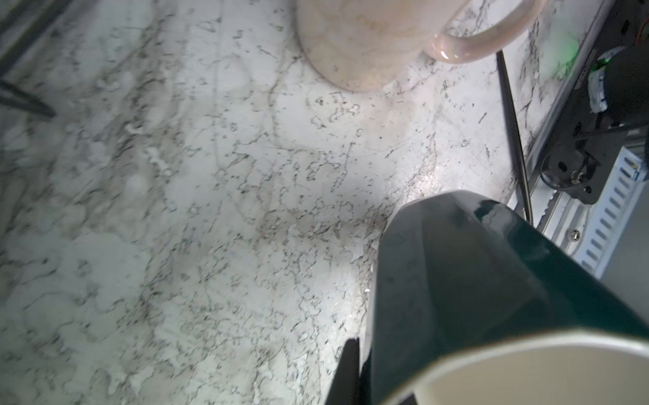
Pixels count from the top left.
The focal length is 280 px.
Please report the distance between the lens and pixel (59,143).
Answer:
187 mm
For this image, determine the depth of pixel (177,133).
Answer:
193 mm
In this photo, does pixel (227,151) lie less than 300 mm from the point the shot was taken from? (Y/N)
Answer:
Y
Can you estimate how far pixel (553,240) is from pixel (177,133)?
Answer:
313 mm
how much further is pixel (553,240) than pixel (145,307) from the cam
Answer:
34 mm
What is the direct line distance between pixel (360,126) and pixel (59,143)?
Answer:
182 mm
